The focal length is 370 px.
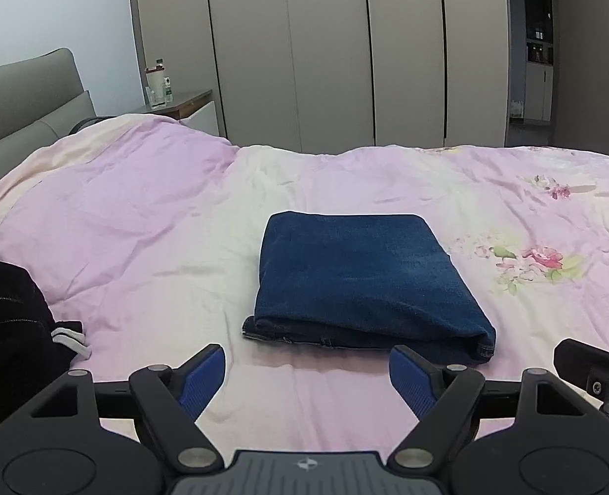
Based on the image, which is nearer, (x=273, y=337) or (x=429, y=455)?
(x=429, y=455)

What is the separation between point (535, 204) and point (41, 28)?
1.614 metres

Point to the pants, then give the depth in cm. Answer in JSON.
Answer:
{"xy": [367, 286], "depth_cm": 42.2}

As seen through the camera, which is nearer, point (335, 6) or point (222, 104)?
point (335, 6)

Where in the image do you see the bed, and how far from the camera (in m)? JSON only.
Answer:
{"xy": [157, 229], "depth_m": 0.610}

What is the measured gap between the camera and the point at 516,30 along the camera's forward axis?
3374mm

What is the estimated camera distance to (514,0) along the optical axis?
10.441 ft

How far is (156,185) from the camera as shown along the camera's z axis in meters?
0.729

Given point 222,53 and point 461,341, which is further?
point 222,53

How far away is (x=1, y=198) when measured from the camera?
1.790 feet

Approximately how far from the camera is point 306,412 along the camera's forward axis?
1.076ft

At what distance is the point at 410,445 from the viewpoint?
0.063 metres

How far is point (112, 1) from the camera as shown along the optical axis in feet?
4.418

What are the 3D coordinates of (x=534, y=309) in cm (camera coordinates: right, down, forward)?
(29.5, 7.7, 40.7)

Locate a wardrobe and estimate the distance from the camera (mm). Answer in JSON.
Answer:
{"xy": [330, 32], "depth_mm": 1679}

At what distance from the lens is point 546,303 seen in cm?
41.4

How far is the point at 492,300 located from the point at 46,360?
1.772ft

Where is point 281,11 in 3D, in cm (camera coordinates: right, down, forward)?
(-11.8, -120.6, 161.5)

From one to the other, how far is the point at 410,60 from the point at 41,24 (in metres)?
1.736

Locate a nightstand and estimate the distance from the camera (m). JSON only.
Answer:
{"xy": [186, 103], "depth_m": 1.426}

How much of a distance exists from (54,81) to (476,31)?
6.537ft

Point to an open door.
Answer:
[596, 52]
